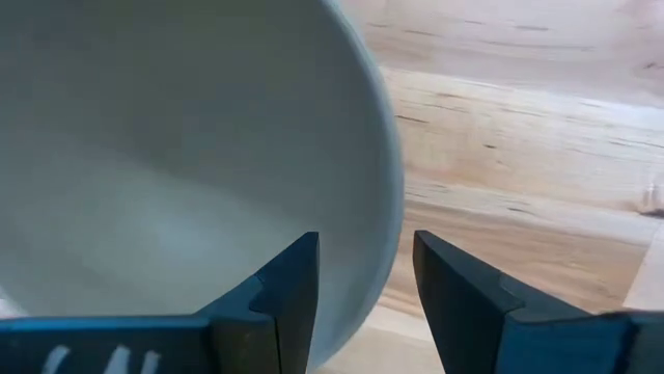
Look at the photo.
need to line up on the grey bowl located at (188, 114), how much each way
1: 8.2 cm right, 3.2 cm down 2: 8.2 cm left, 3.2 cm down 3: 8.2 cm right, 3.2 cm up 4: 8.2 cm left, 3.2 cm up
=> 4
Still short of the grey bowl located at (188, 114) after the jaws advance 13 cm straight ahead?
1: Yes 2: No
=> 2
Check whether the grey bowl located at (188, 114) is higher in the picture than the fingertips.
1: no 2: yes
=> 2
